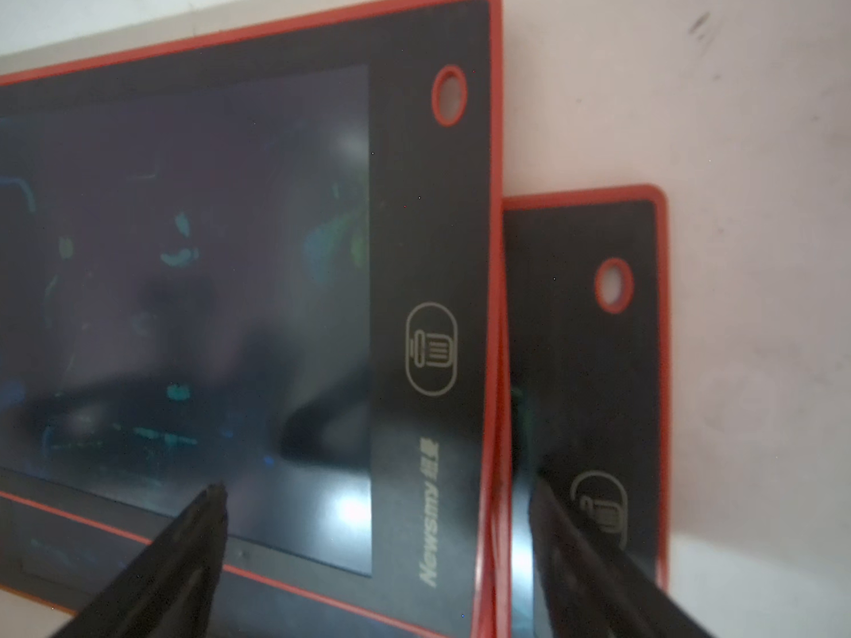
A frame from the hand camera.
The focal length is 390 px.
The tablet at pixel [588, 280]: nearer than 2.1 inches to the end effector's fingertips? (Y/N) N
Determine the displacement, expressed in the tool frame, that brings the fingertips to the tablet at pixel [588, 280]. 1.8 inches right, 2.0 inches up, 0.6 inches forward
